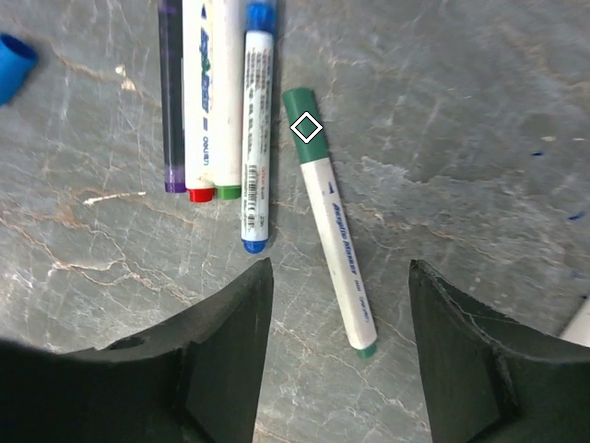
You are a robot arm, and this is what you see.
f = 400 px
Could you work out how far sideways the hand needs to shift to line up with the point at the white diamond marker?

Left: 15 millimetres

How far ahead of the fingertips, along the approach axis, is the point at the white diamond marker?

55 millimetres

